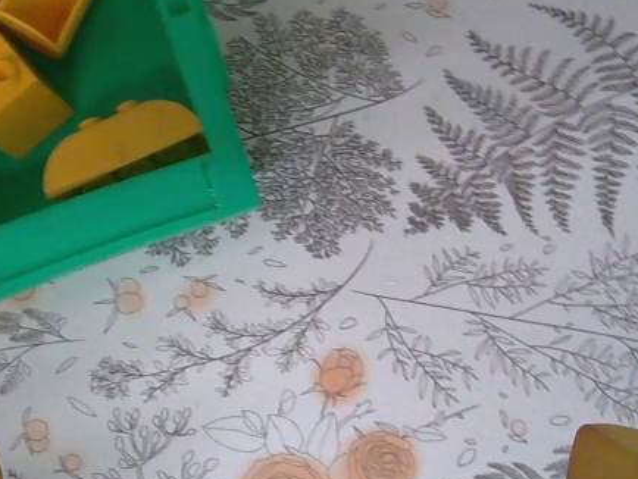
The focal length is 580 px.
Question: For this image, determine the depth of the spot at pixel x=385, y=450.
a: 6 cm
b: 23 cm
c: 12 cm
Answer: b

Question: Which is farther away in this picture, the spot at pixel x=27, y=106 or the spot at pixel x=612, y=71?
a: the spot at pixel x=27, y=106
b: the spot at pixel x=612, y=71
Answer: b

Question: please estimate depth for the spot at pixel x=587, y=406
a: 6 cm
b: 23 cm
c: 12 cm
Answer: b

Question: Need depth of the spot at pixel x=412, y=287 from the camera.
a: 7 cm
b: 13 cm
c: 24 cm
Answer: c

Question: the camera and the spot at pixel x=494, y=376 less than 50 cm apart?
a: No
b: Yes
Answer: b

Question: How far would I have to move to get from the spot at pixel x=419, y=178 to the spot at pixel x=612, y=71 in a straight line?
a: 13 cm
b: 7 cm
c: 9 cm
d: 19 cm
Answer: c

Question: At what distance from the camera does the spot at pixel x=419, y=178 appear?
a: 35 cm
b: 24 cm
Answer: b

